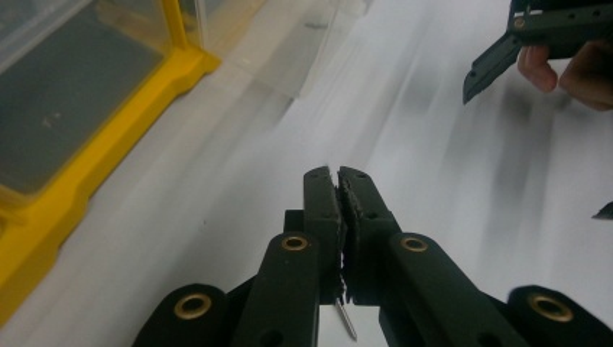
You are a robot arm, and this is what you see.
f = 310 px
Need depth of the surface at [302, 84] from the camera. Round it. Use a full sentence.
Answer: The distance between the camera and the surface at [302, 84] comes out to 0.23 m.
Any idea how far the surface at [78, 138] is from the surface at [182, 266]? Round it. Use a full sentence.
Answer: The Euclidean distance from the surface at [78, 138] to the surface at [182, 266] measures 0.08 m.
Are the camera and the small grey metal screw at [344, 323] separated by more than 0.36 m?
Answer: No
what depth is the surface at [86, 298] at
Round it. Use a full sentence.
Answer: Relative to the camera, the surface at [86, 298] sits at a depth of 0.15 m.
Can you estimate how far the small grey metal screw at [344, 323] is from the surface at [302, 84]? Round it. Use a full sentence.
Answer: The distance of the surface at [302, 84] from the small grey metal screw at [344, 323] is about 0.16 m.
